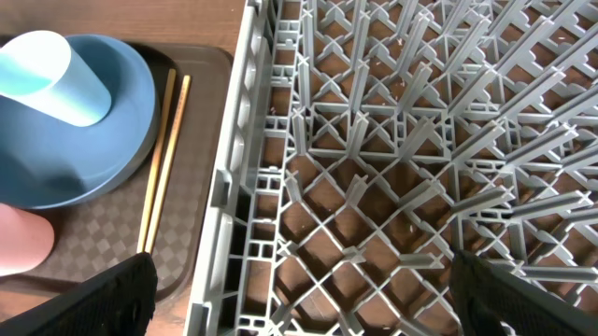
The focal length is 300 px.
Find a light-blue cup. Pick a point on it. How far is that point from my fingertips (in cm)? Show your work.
Where the fingertips would meet: at (295, 277), depth ≈ 9.5 cm
Light-blue cup: at (61, 82), depth ≈ 27.8 cm
Ahead = object depth - fingertip depth = 27.8 - 9.5 = 18.3 cm
Right of the fingertips ≈ -21.7 cm
Down from the fingertips ≈ -11.3 cm
Straight-line distance = sqrt(ahead^2 + right^2 + down^2) = sqrt(18.3^2 + (-21.7)^2 + (-11.3)^2) = 30.6 cm
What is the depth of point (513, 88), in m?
0.329
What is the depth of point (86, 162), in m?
0.342
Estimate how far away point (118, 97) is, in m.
0.361
